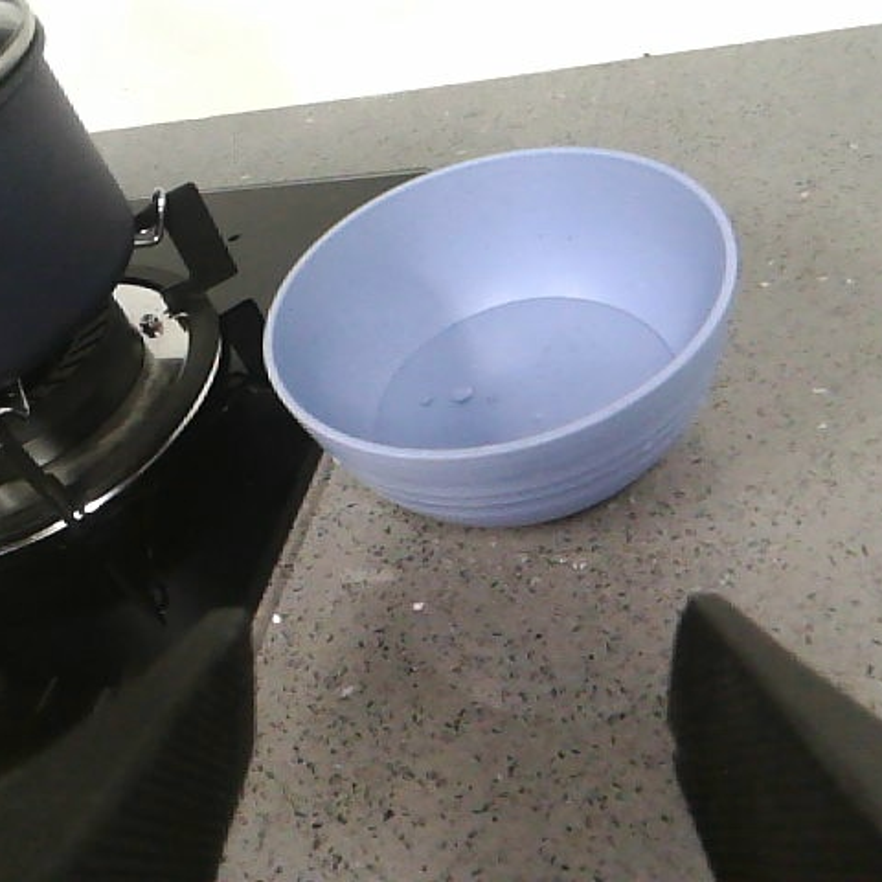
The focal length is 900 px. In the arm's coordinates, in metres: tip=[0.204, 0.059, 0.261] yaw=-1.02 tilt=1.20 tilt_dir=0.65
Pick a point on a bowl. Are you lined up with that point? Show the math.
Bowl: pixel (509, 331)
Going straight down, the gripper lands: below the image
Gap right in the image ≈ -0.011 m
Gap up in the image ≈ 0.218 m
Image right, in the arm's axes = (cos(yaw), sin(yaw)) = (cos(-1.02), sin(-1.02)) = (0.523, -0.852)
Image up, in the arm's axes = (-sin(yaw), cos(yaw)) = (0.852, 0.523)
Move = gap right · image right + gap up · image up = -0.011 · (0.523, -0.852) + 0.218 · (0.852, 0.523) = (0.180, 0.123) m
Goal = tip + move = (0.204, 0.059) + (0.180, 0.123) = (0.384, 0.182) m
Distance to move = √(0.180² + 0.123²) = 0.218 m
Lined up (within 0.02 m)? 0.218 ≥ 0.02, so no
